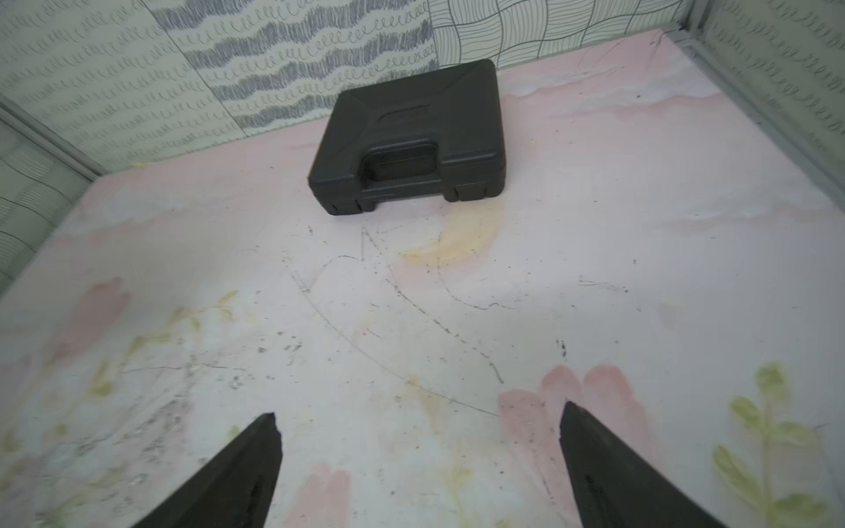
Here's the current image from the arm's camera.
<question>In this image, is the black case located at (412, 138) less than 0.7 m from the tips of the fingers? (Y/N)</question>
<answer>Y</answer>
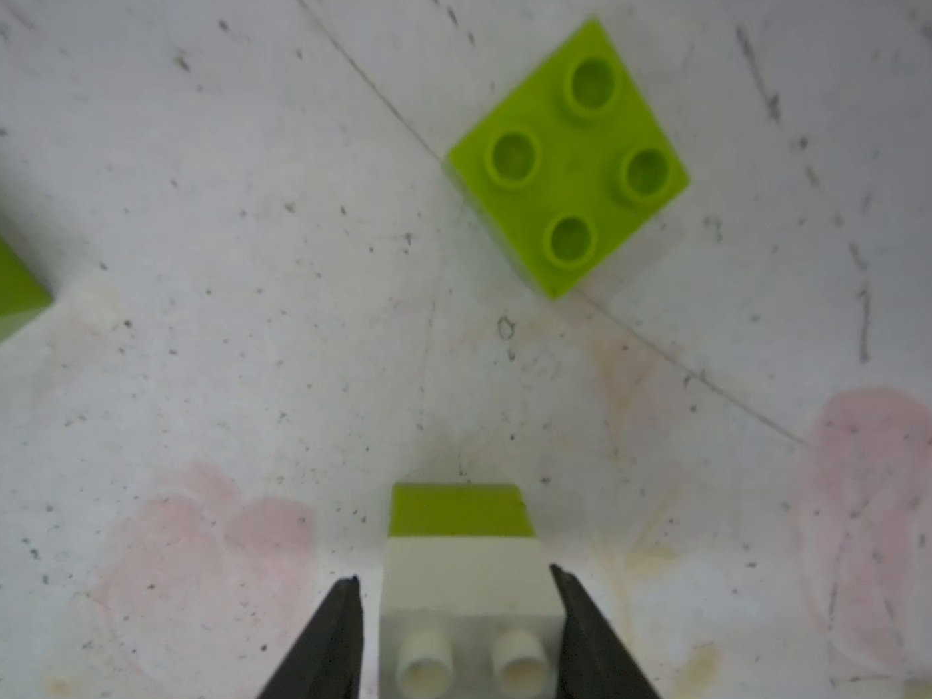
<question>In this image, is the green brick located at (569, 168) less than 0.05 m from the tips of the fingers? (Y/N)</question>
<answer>N</answer>
